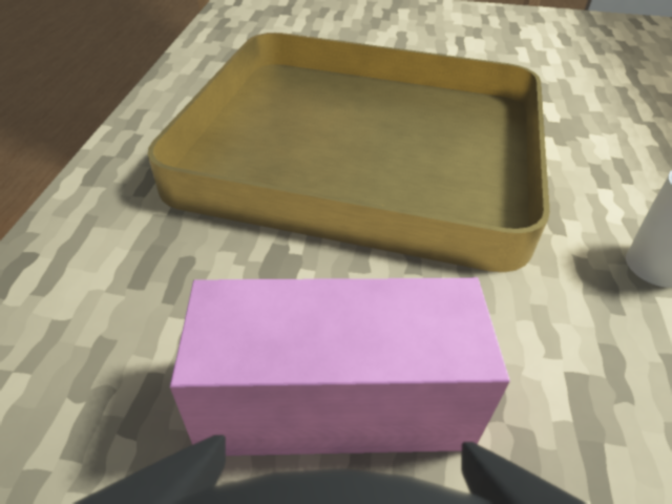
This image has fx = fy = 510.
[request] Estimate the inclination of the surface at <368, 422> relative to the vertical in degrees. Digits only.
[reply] 0
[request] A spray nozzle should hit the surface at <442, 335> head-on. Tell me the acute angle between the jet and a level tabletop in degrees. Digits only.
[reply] 90
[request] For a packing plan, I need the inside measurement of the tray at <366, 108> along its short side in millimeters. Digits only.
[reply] 312
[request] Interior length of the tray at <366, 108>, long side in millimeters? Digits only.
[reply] 361
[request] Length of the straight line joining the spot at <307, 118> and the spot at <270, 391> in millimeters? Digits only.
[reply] 412
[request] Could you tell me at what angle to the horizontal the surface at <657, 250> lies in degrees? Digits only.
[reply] 87
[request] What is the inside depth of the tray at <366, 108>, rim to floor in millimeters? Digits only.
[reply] 42
